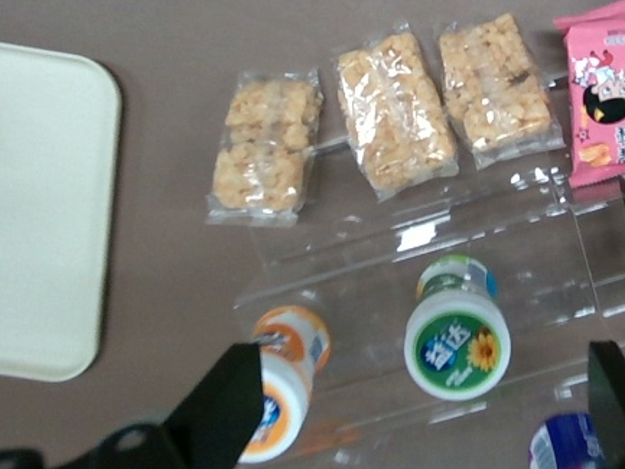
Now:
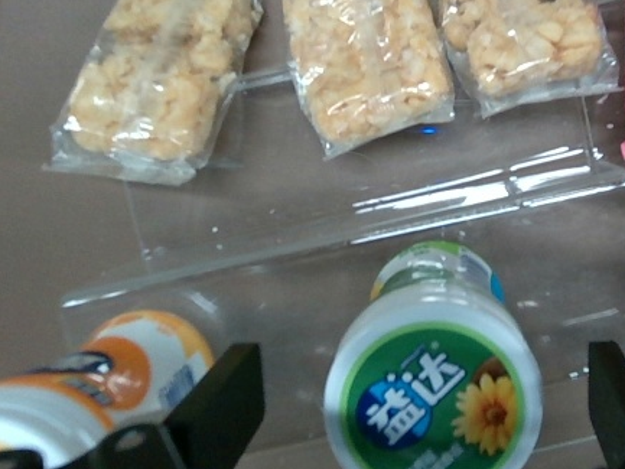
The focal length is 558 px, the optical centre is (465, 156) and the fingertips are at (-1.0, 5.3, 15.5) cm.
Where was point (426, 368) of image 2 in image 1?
[452, 333]
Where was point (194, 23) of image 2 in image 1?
[283, 118]
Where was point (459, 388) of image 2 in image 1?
[468, 341]
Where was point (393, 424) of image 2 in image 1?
[438, 360]
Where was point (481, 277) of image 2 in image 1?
[480, 278]
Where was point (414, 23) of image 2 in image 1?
[428, 110]
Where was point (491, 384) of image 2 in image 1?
[483, 338]
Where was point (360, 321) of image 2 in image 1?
[417, 311]
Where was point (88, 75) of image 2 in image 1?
[222, 160]
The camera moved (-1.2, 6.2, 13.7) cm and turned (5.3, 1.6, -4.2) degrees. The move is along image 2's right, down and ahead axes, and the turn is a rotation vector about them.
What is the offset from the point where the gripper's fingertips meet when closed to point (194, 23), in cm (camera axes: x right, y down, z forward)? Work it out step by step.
Match in image 1: (283, 118)
Lens distortion: small
Without the rotation = (283, 118) rotated by (-5.3, -1.6, 4.2) degrees = (268, 156)
Disparity in y = 156 - 23 = 133 px
Pixels from centre = 156 - 156 = 0 px
Depth = (focal length · move down - pixels from centre · move ahead) / disparity = (558 · 6.2 - 0 · 13.7) / 133 = (3459.6 - 0) / 133 = 3459.6 / 133 = 26.0 cm
Right of the camera ≈ -12.8 cm
Down from the camera ≈ -6.3 cm
From the fingertips = (right, down, depth) - fingertips = (-12.8, -6.3, 26.0) - (-1.0, 5.3, 15.5) = (-11.8, -11.6, 10.5) cm
If I closed now, would that point be between the fingertips? no
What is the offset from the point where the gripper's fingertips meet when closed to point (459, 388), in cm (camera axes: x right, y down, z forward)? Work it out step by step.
Match in image 1: (468, 341)
Lens distortion: small, but there's too little parallax to triangulate reliably
Depth by eye ≈ 13.8 cm
Right of the camera = (x - centre x) · depth / focal length = (459 - 465) · 13.8 / 558 = -0.1 cm
Down from the camera = (y - centre y) · depth / focal length = (388 - 156) · 13.8 / 558 = 5.7 cm
From the fingertips = (right, down, depth) - fingertips = (-0.1, 5.7, 13.8) - (-1.0, 5.3, 15.5) = (0.9, 0.4, -1.7) cm
If I closed now, would that point be between the fingertips? yes
